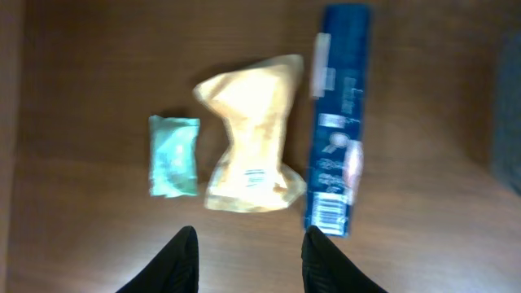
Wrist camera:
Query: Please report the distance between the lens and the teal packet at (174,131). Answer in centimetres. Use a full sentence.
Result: Along the camera's viewing axis, the teal packet is 36.9cm out.
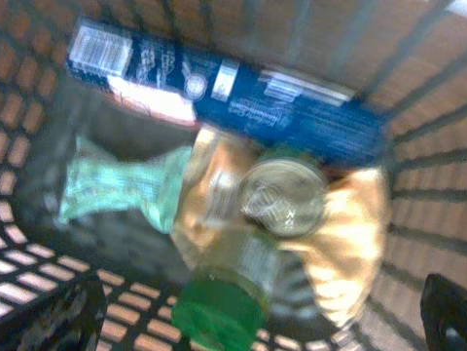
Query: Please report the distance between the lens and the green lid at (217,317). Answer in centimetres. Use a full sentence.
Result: Along the camera's viewing axis, the green lid at (217,317) is 21.4cm out.
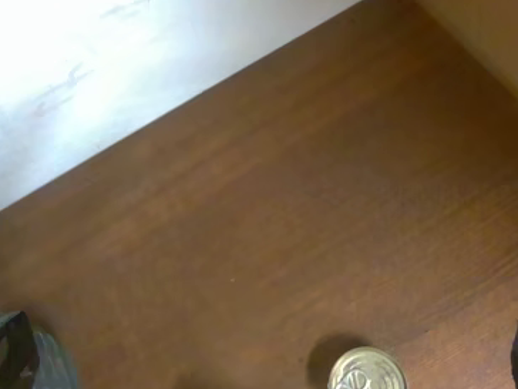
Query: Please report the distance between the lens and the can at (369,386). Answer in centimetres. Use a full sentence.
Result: Along the camera's viewing axis, the can at (369,386) is 44.2cm out.
